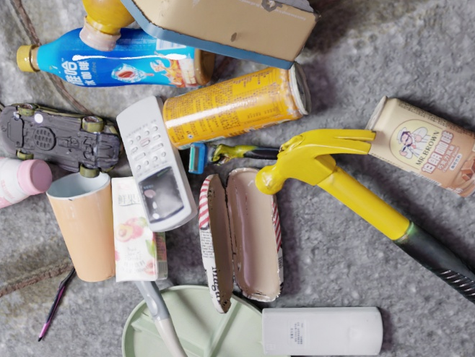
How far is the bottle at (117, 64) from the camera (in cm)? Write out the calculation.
Edges: (16, 56), (215, 56)
Real span ~ 21.4 cm
Span in the image = 215 - 16 = 199 px
Focal length ~ 660 px
Distance from the camera = focal length * real span / span in the image = 660 * 21.4 / 199 = 71.0 cm
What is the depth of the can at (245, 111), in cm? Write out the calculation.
Edges: (165, 125), (308, 86)
Real span ~ 15.4 cm
Span in the image = sqrt((308 - 165)**2 + (125 - 86)**2) = 148 px
Distance from the camera = focal length * real span / span in the image = 660 * 15.4 / 148 = 68.7 cm
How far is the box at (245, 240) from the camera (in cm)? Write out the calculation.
Edges: (239, 167), (257, 301)
Real span ~ 15.0 cm
Span in the image = sqrt((257 - 239)**2 + (301 - 167)**2) = 135 px
Distance from the camera = focal length * real span / span in the image = 660 * 15.0 / 135 = 73.3 cm
